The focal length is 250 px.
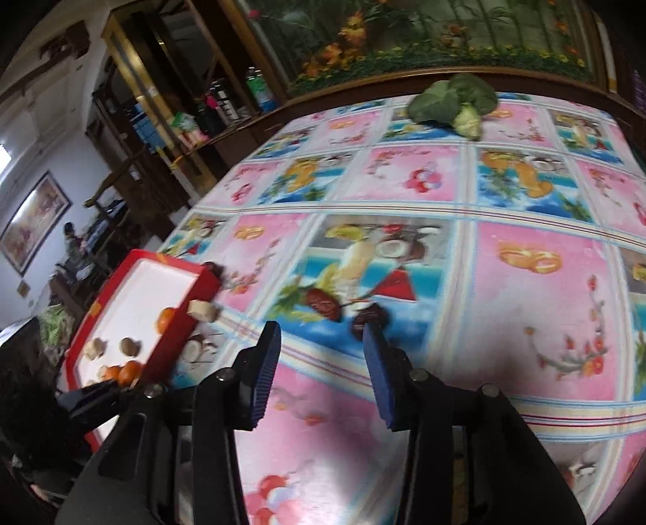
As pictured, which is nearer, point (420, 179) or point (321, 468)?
point (321, 468)

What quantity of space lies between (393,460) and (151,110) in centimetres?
260.5

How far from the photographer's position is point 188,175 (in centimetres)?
187.1

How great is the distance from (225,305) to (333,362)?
0.411 ft

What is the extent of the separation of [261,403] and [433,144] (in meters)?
0.33

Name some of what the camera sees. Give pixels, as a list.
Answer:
- dark date [373, 317]

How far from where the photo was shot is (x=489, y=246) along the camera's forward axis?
15.1 centimetres

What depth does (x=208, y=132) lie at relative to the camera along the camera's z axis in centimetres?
145.5

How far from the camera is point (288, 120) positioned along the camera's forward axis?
1286 mm

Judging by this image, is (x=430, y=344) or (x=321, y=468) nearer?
(x=321, y=468)

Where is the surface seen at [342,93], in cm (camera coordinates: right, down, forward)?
(11.2, -86.5, 102.3)

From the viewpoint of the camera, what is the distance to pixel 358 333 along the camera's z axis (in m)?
0.15

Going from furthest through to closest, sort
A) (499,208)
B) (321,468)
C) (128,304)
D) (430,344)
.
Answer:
(128,304)
(499,208)
(430,344)
(321,468)

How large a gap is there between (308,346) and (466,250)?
13.1 cm

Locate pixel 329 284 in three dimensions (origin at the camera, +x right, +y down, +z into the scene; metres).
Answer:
(0.007, 0.014, 0.190)

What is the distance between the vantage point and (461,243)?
16.3cm

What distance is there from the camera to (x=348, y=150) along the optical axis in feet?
1.12

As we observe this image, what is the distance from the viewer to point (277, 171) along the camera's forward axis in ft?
1.29
